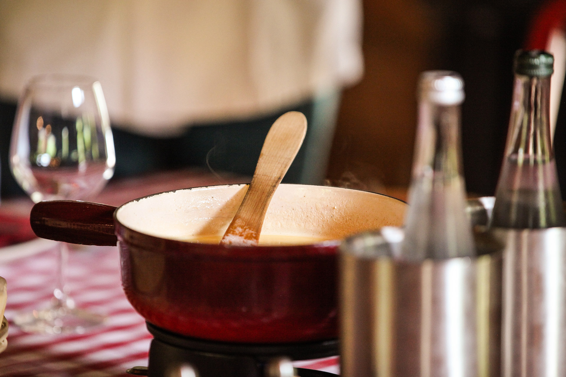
Question: How far off is the red fondue pot at (241, 272) from whoever took this picture, in metres?
Answer: The depth is 0.692 m.

Question: Can you tell if the wooden spoon at (266, 178) is more than 0.57 m away from the camera? Return a boolean.
Answer: True

Question: camera to the green bottle cap at (533, 62) distance pls
Report lengths in metres.
Answer: Roughly 0.685 m from the viewpoint.

Question: Is the pot rim at (226, 249) in excess of 0.31 m from the lens? Return a boolean.
Answer: True

Question: In terms of depth, which comes first from the camera: the glass bottle at (438, 175) or the surface at (312, 228)?
Answer: The glass bottle at (438, 175) is nearer.

Question: How much distance lies between the pot rim at (226, 249) and the red fondue pot at (241, 272), point to point, in metres?
Answer: The distance is about 0.022 m.

Question: Camera distance of the surface at (533, 118), in metres?
Answer: It's roughly 0.713 m from the lens.

Question: The surface at (480, 292): more than 1 m from the lens or not? Return a boolean.
Answer: False

